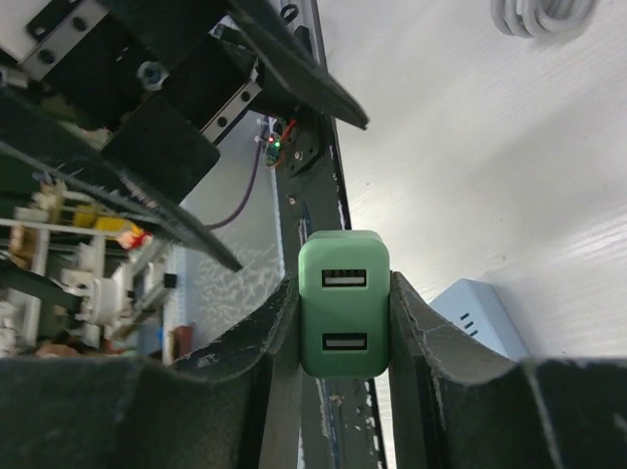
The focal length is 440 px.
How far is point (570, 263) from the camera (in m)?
0.260
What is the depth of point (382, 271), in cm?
12.0
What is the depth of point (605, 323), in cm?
24.1
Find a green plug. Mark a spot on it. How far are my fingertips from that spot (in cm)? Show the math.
Where the fingertips would meet: at (346, 278), depth ≈ 15.0 cm
Green plug: at (345, 274), depth ≈ 12.1 cm
Ahead = object depth − fingertip depth = 12.1 − 15.0 = -2.9 cm
Right of the fingertips ≈ 0.0 cm
Down from the fingertips ≈ -0.4 cm
Total distance = √(ahead² + right² + down²) = √((-2.9)² + 0.0² + (-0.4)²) = 2.9 cm
